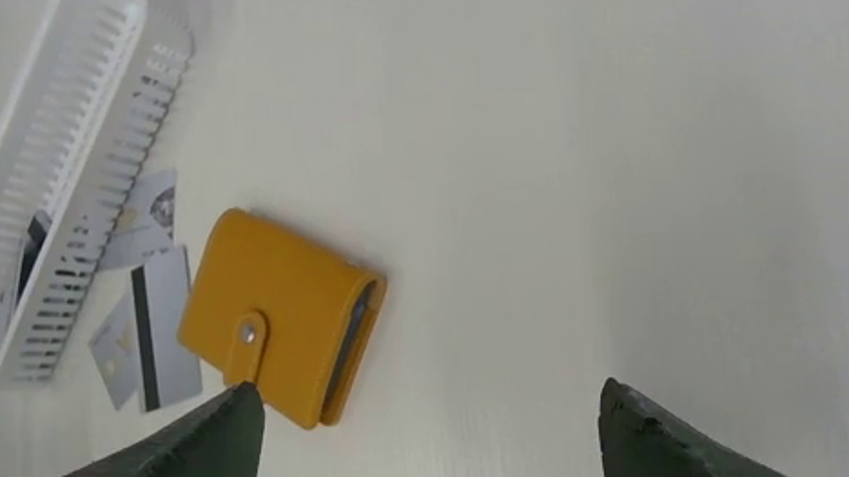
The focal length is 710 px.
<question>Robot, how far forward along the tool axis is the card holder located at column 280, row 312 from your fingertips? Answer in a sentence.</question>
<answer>The along-axis distance from the fingertips to the card holder works out to 0.126 meters.</answer>
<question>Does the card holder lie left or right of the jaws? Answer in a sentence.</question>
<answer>Horizontally, the card holder is offset from the gripper to the left.</answer>
